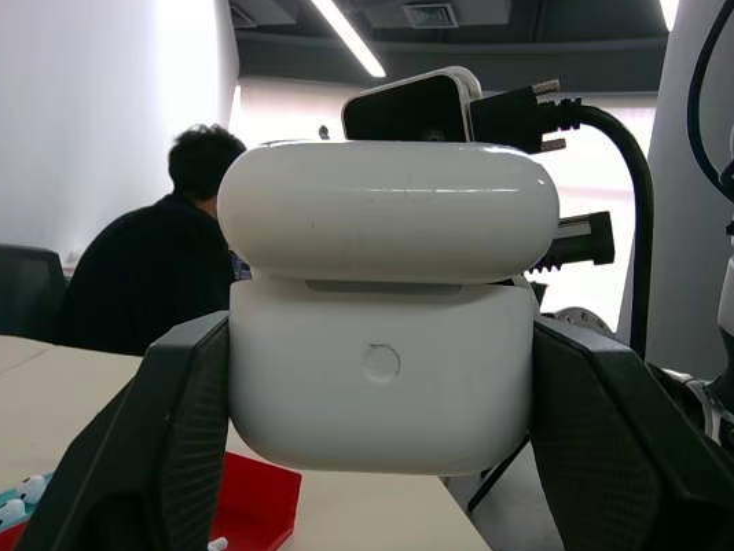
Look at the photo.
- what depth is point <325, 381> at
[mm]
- roughly 83 mm
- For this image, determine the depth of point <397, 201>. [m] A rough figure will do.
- roughly 0.08 m
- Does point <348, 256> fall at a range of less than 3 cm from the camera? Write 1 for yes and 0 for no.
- 0
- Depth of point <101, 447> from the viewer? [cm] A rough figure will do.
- roughly 6 cm
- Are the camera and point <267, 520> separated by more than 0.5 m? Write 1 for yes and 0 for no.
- 0
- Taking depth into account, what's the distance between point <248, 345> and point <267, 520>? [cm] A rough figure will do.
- roughly 28 cm
